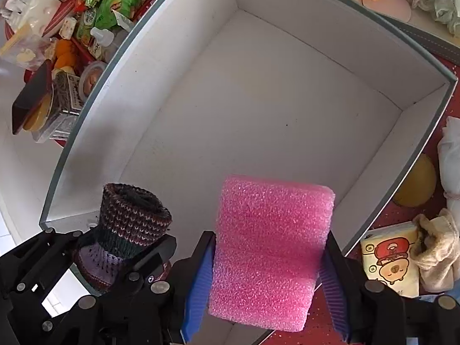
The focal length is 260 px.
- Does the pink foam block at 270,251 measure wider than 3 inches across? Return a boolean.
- False
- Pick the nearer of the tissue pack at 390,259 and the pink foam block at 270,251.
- The pink foam block.
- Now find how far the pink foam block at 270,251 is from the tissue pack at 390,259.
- 0.146 metres.
